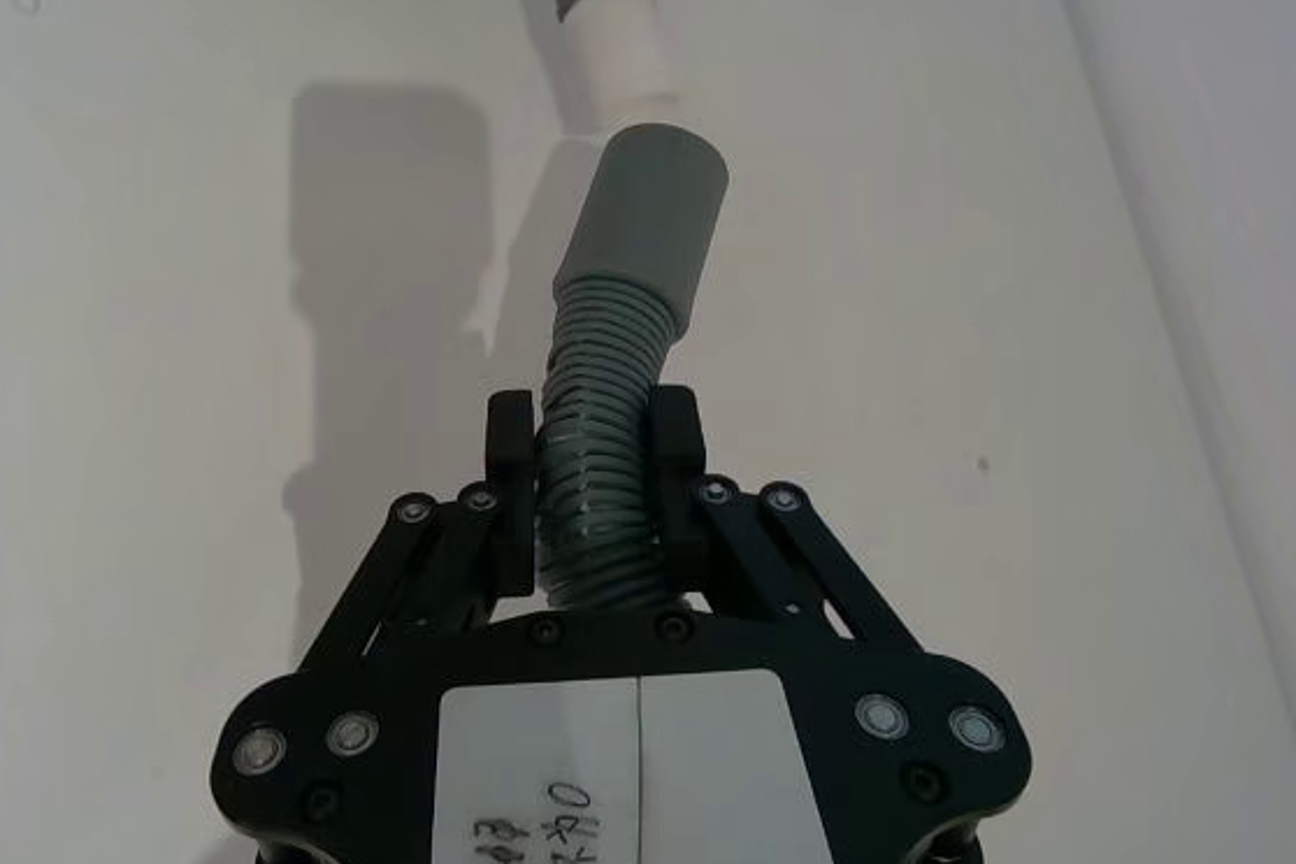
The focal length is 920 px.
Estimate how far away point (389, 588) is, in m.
0.138
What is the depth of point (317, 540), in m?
0.211
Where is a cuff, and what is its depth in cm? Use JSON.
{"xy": [642, 224], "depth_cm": 18.0}
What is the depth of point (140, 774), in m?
0.184
